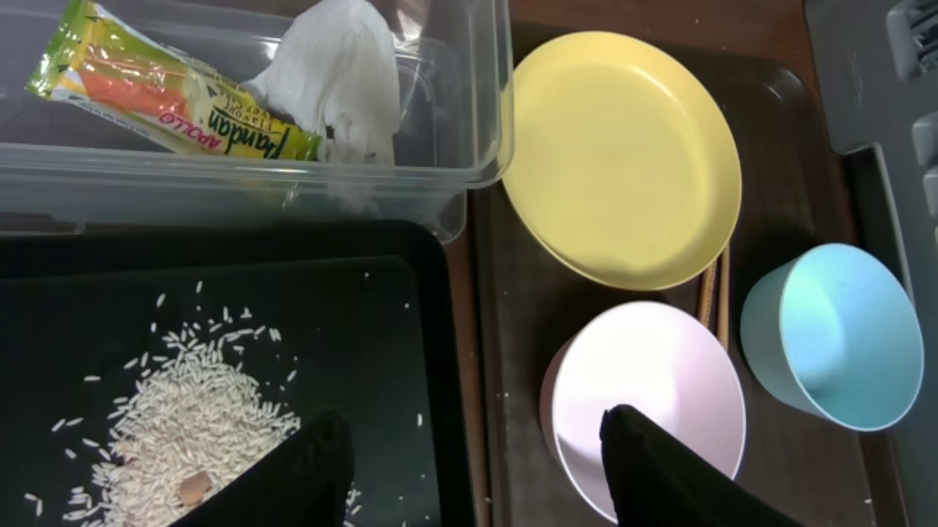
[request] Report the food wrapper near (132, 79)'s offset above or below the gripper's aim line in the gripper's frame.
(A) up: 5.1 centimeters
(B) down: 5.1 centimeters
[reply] (A) up: 5.1 centimeters
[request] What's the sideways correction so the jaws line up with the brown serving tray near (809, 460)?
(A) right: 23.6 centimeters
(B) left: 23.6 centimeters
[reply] (A) right: 23.6 centimeters
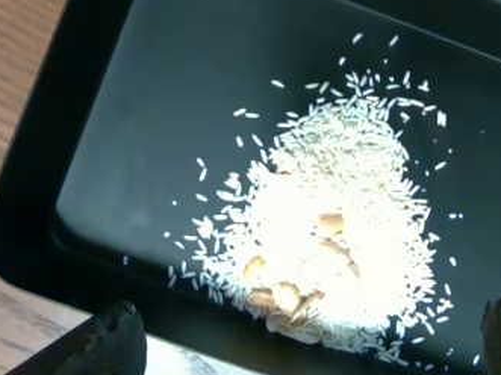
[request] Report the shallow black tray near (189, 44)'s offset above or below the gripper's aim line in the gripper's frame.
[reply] up: 1.2 centimeters
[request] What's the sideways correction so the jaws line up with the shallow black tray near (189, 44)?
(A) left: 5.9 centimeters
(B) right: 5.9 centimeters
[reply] (A) left: 5.9 centimeters
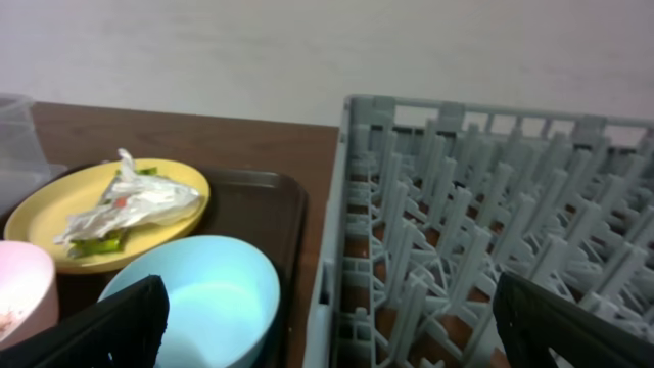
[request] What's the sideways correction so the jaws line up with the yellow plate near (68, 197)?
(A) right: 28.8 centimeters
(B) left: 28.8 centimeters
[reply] (B) left: 28.8 centimeters
